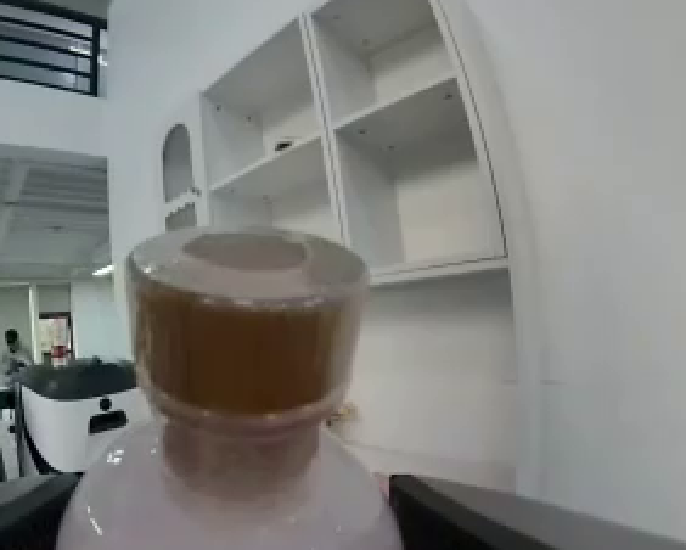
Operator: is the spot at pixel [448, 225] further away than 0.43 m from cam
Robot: Yes
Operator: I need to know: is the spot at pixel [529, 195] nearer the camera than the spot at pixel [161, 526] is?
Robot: No
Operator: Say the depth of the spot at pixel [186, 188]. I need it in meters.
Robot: 1.158
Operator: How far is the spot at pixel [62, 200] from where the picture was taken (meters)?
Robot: 3.068
